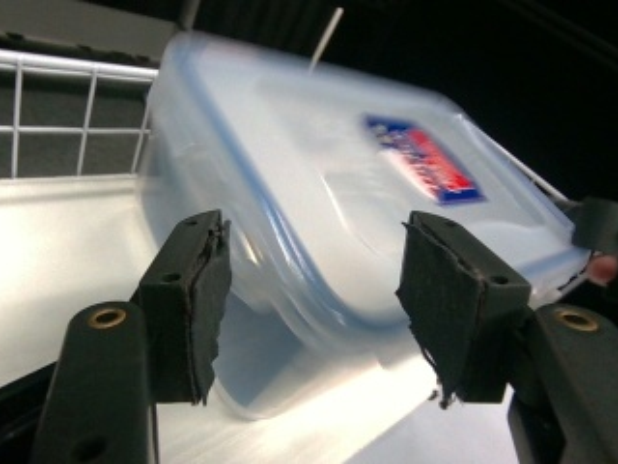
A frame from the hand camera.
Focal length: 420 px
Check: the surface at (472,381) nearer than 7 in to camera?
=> Yes
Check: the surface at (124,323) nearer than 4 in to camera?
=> Yes
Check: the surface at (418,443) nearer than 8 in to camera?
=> No
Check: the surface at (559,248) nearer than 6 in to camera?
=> No
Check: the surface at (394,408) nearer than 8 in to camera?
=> No
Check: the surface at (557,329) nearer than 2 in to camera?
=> No
